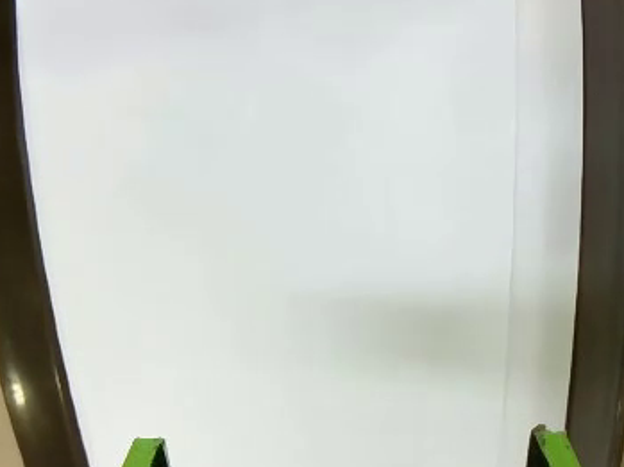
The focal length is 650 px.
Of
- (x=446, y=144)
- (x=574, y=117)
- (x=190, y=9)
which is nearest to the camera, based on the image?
(x=574, y=117)

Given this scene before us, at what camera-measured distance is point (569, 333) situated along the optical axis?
0.616 ft

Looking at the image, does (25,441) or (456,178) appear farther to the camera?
(25,441)

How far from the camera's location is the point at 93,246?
28.1 centimetres

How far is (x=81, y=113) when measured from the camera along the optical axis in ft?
0.875

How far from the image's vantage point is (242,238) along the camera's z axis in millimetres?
239

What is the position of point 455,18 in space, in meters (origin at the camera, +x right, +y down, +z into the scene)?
(0.042, -0.065, 0.184)

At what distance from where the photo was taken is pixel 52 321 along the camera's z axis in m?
0.308

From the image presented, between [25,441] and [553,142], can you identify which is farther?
[25,441]

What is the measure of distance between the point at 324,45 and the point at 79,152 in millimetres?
128

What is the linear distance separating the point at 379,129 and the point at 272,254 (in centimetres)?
6.3

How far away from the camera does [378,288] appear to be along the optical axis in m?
0.217

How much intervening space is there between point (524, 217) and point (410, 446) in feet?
0.313

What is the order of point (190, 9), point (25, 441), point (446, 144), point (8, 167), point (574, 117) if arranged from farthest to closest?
point (25, 441), point (8, 167), point (190, 9), point (446, 144), point (574, 117)

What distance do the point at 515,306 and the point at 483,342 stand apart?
0.055 ft

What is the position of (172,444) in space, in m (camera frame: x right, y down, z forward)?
(-0.066, 0.098, 0.287)

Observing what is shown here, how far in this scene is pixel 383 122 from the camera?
0.202 m

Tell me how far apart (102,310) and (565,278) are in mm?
203

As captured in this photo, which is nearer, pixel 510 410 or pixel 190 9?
pixel 510 410

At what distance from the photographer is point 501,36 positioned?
0.178 metres

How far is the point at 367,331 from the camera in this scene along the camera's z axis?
8.76 inches

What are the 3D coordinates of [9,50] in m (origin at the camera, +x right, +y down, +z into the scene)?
(-0.145, -0.088, 0.279)

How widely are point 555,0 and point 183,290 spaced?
0.581 feet
